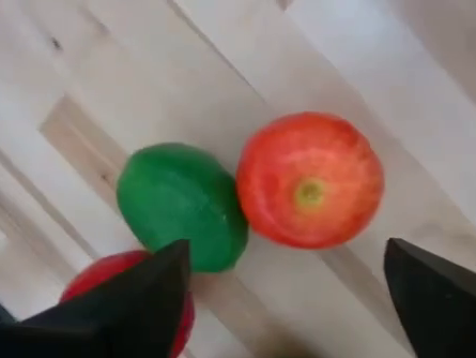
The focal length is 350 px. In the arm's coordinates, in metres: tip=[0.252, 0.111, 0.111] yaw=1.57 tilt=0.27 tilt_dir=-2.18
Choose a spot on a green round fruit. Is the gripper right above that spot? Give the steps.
Green round fruit: at (181, 206)
Spot straight below the gripper: (304, 209)
Gap right in the picture ≈ -0.063 m
Gap up in the picture ≈ -0.002 m
Picture right, in the arm's axes = (cos(yaw), sin(yaw)) = (cos(1.57), sin(1.57)) = (0.001, 1.000)
Picture up, in the arm's axes = (-sin(yaw), cos(yaw)) = (-1.000, 0.001)
Move = gap right * picture right + gap up * picture up = -0.063 * (0.001, 1.000) + (-0.002) * (-1.000, 0.001) = (0.002, -0.063) m
Goal = tip + move = (0.252, 0.111) + (0.002, -0.063) = (0.254, 0.048) m
Distance to move = sqrt(0.002^2 + (-0.063)^2) = 0.063 m
Lined up (within 0.02 m)? 0.063 >= 0.02, so no
